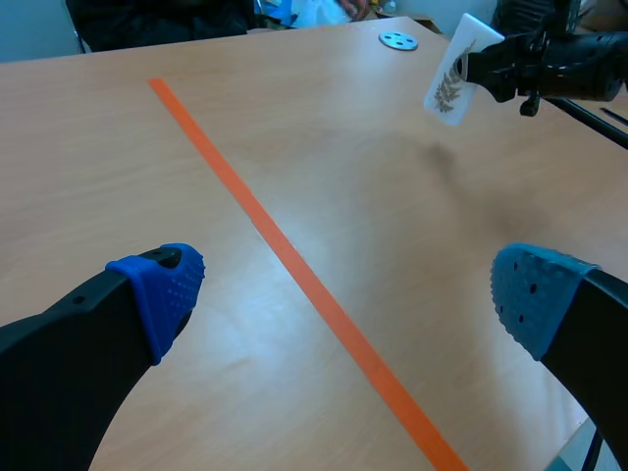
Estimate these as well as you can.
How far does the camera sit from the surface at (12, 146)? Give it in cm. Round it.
38

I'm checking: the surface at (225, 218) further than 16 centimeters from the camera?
Yep.

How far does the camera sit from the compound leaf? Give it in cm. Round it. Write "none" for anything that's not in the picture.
45

